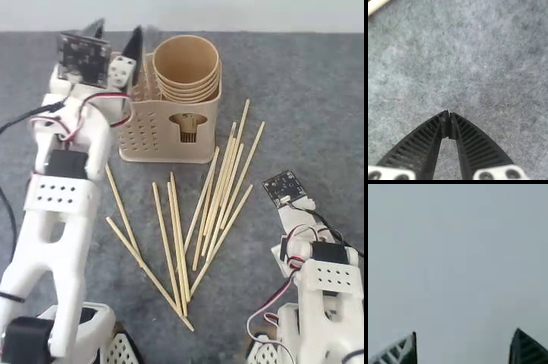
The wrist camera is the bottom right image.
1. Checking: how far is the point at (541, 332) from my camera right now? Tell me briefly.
Close to 41.7 cm.
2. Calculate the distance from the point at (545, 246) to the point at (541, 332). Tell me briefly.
About 10.9 cm, straight-line.
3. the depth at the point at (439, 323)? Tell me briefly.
Maybe 39.1 cm.
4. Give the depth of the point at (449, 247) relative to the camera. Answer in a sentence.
The point at (449, 247) sits about 35.8 cm away.
